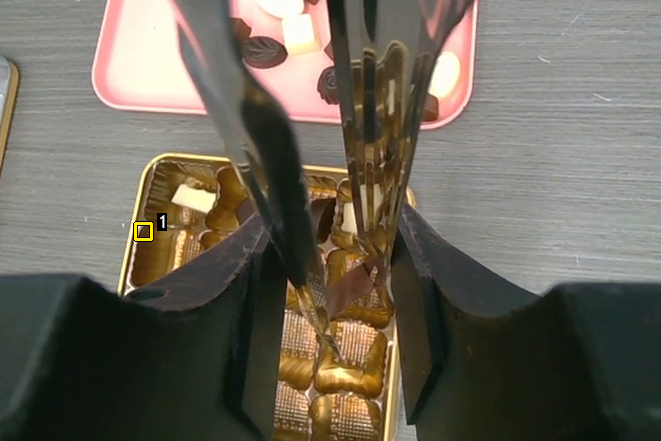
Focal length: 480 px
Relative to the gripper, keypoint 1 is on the left.
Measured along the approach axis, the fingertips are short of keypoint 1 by 8.2 cm.
